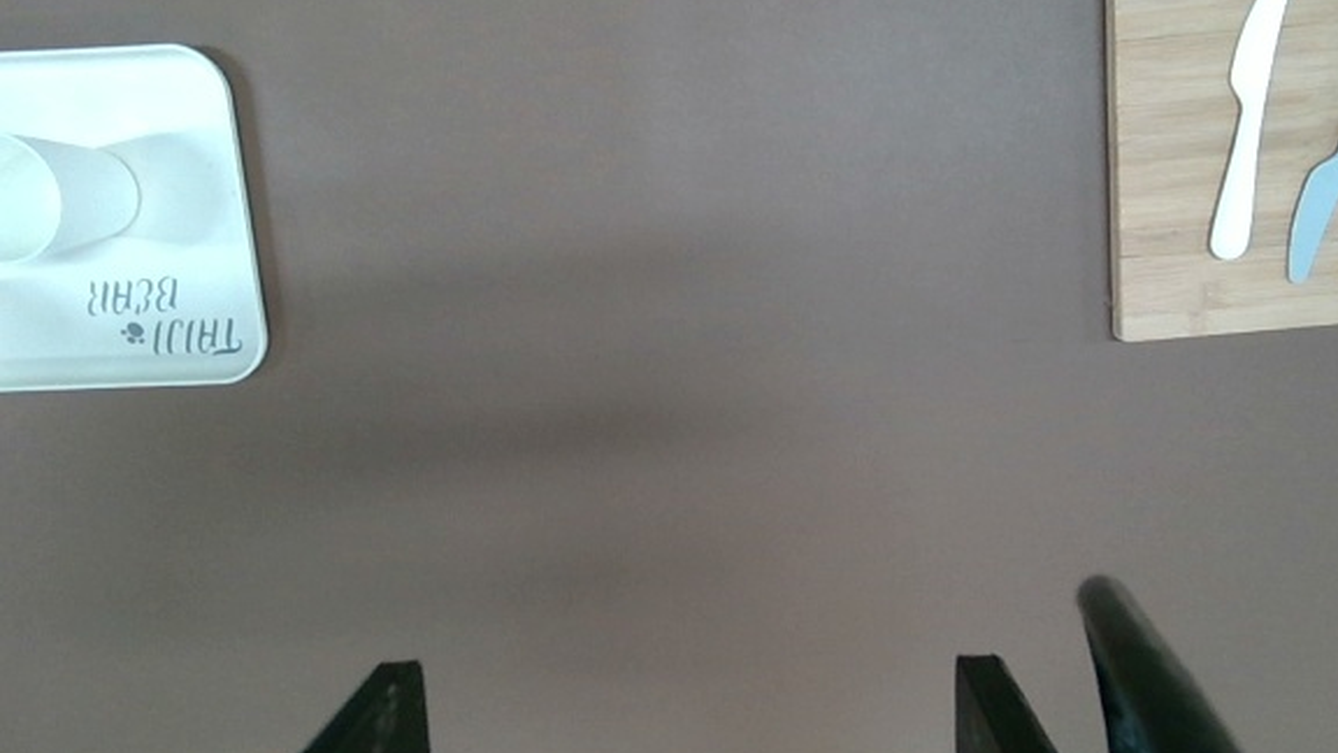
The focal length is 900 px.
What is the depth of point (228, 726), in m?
0.670
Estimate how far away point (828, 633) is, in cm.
64.0
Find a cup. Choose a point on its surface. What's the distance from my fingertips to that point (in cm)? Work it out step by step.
Where the fingertips would meet: pixel (689, 670), depth ≈ 16.4 cm
Cup: pixel (70, 198), depth ≈ 52.0 cm
Forward = object depth - fingertip depth = 52.0 - 16.4 = 35.6 cm
Right of the fingertips ≈ -38.5 cm
Down from the fingertips ≈ -14.4 cm
Straight-line distance = √(forward² + right² + down²) = √(35.6² + (-38.5)² + (-14.4)²) = 54.4 cm
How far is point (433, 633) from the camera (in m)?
0.649
